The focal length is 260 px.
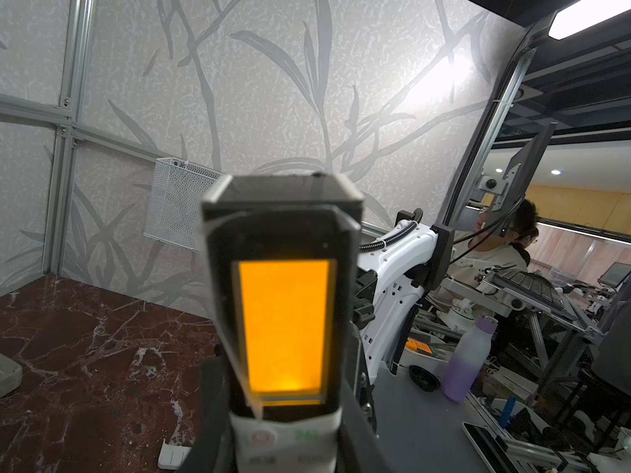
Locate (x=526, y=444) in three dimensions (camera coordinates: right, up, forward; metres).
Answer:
(0.522, -0.485, 0.722)

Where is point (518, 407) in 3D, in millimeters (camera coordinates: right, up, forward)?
(643, -513, 924)

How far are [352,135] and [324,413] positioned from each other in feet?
2.399

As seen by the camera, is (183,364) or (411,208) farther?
(411,208)

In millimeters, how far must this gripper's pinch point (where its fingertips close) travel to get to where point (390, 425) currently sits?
670

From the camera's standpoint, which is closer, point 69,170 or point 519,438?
point 69,170

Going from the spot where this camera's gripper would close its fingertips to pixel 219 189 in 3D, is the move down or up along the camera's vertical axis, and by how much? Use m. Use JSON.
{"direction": "up", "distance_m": 0.060}

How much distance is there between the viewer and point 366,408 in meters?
0.195

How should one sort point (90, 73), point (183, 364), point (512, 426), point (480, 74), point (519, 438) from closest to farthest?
1. point (183, 364)
2. point (90, 73)
3. point (480, 74)
4. point (519, 438)
5. point (512, 426)

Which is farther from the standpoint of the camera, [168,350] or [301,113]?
[301,113]

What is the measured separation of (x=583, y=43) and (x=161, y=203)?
39.98 inches

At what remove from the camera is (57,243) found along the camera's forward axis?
0.651 meters

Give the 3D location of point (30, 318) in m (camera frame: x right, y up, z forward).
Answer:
(-0.597, -0.161, 0.496)

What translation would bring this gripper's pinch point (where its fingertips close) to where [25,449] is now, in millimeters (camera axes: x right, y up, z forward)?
(-384, -221, 228)

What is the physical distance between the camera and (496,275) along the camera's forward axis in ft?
2.596

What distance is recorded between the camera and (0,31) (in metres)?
0.424

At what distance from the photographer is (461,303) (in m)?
1.383

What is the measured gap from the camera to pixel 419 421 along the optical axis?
68.3 cm

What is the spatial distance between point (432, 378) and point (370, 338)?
505 mm

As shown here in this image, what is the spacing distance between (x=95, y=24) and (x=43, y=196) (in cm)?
41.3

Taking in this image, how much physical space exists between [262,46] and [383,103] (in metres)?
0.340

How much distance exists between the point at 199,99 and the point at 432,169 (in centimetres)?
65.4

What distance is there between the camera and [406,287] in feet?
1.587

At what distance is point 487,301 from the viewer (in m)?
0.795

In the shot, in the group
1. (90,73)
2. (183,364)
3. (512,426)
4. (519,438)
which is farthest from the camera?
(512,426)

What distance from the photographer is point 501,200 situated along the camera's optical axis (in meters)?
0.714

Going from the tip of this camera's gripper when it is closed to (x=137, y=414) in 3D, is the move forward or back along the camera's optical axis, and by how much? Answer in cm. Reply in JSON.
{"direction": "forward", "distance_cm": 32.9}
